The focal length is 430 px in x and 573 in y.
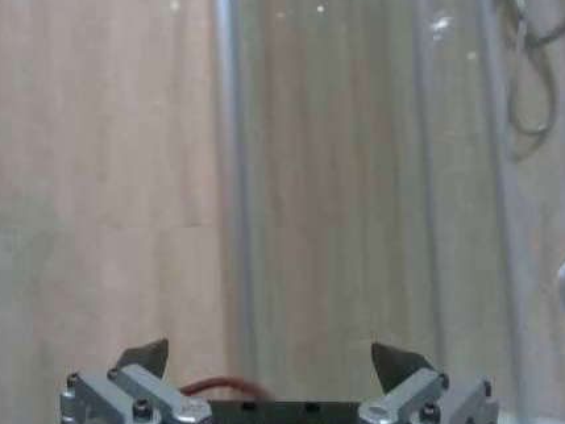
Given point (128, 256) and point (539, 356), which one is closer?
point (128, 256)

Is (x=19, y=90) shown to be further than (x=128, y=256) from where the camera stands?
No

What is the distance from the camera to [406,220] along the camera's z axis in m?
0.61

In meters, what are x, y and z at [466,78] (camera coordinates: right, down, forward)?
(0.245, -0.134, 0.587)

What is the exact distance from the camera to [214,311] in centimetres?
76.3

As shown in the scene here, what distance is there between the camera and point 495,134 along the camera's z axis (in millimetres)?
574

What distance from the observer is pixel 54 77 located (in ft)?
1.90

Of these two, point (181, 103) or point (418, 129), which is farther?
point (181, 103)

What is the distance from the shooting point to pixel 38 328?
21.07 inches

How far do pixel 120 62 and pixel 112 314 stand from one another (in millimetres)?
297

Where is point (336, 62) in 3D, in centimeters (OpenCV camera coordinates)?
(8.6, -18.1, 69.7)

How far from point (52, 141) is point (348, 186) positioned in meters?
0.44

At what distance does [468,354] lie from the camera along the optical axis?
571 mm

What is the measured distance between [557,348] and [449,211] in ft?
2.78

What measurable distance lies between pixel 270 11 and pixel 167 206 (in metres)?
0.33

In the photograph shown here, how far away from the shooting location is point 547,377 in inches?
47.49

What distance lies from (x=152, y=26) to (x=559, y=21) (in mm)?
1136

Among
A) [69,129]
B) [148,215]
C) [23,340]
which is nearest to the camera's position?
[23,340]

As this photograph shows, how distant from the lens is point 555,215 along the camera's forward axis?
4.018ft

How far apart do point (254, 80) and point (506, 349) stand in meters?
0.52

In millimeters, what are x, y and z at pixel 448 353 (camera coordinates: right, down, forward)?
(217, 140, 578)

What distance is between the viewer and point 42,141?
55.9 cm

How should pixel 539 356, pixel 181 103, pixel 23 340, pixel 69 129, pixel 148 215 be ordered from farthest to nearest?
pixel 539 356
pixel 181 103
pixel 148 215
pixel 69 129
pixel 23 340
